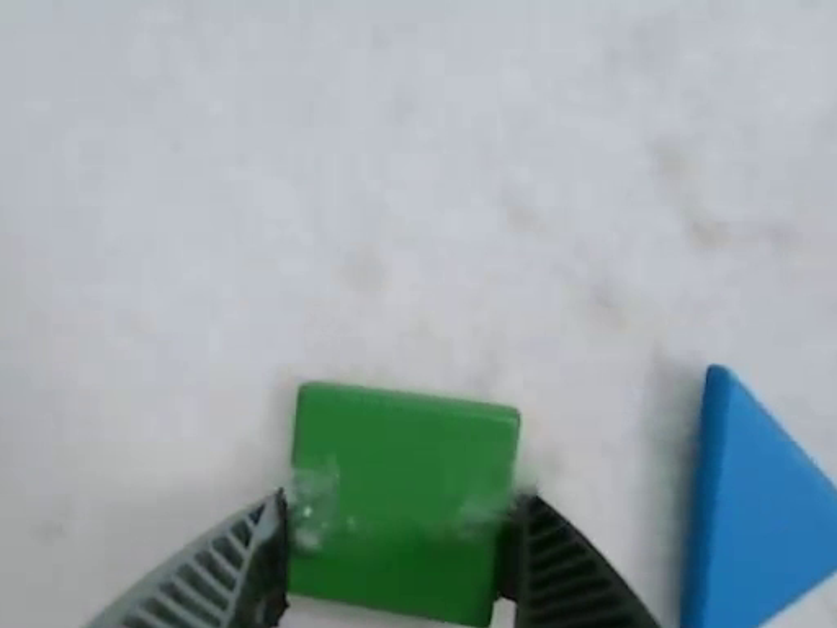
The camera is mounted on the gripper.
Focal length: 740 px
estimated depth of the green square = 11.3 cm
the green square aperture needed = 3.4 cm
